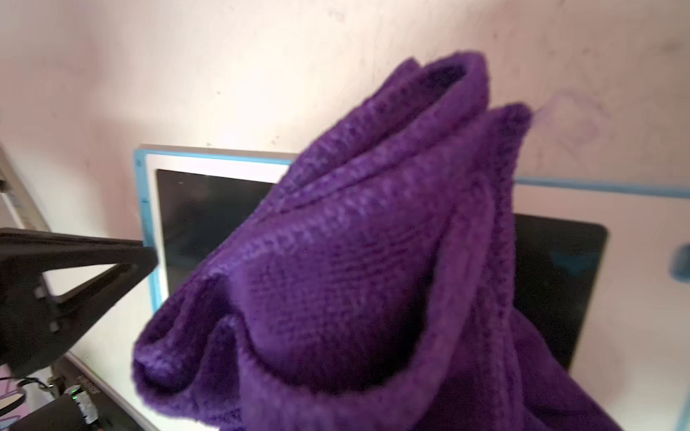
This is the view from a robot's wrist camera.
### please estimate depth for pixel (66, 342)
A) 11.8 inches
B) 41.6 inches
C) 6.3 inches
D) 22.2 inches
C)

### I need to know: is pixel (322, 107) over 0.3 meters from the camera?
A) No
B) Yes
A)

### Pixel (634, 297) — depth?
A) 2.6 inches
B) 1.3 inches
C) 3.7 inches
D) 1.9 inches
C)

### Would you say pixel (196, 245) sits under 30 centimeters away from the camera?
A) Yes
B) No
A)

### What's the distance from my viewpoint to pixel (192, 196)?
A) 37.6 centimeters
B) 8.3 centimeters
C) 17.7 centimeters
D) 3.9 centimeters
C)

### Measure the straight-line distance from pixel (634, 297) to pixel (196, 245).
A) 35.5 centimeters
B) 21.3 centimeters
B)

